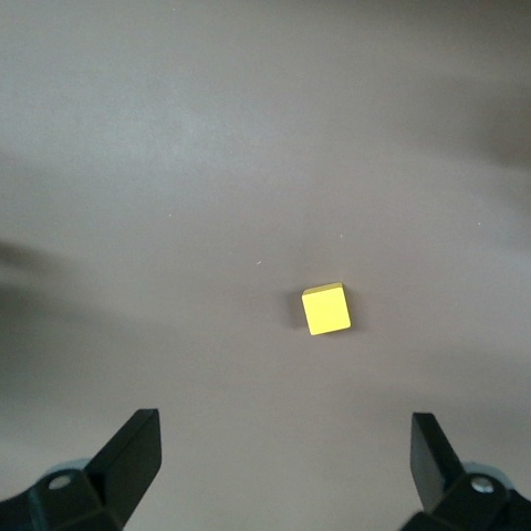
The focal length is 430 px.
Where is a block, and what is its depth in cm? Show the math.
Position in the image: (325, 309)
Endpoints: (320, 285), (332, 332)
Size in pixels = sqrt((332 - 320)^2 + (332 - 285)^2) = 49 px
Physical size: about 5.9 cm
Depth = focal length * physical size / size in pixels = 430 * 5.9 / 49 = 51.8 cm
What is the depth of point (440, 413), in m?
0.57
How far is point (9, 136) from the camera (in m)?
0.55
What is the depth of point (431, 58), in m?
0.52
